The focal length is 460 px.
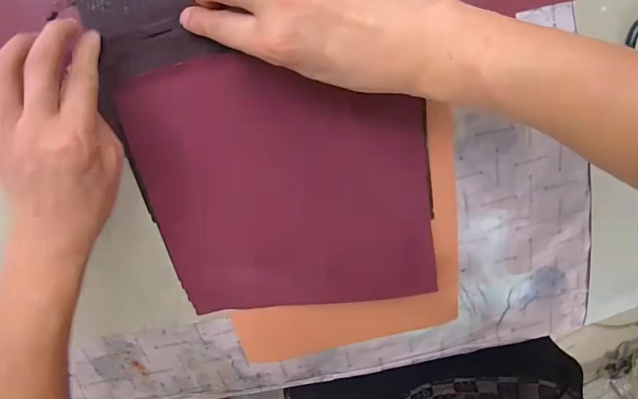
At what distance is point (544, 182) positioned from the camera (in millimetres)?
383

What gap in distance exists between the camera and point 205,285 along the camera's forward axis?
38.4 centimetres

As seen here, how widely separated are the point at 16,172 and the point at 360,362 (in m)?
0.36

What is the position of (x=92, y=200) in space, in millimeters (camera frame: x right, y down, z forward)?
(-140, -2, 259)

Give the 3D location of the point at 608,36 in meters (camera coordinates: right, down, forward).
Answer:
(0.251, -0.151, 0.324)

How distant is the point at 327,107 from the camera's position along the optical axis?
32.5 centimetres

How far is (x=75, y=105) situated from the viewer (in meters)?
0.24

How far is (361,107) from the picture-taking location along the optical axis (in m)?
0.33

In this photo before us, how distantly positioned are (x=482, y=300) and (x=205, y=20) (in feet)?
1.17

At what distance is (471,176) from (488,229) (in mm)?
56

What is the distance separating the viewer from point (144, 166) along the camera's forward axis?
0.33m

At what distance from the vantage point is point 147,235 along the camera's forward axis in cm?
36.1

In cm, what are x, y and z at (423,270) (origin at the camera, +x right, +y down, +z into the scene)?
(9.0, 6.0, 38.2)

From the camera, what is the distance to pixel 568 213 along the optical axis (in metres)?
0.40

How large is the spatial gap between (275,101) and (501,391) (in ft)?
1.20

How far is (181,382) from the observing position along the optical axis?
0.43 meters
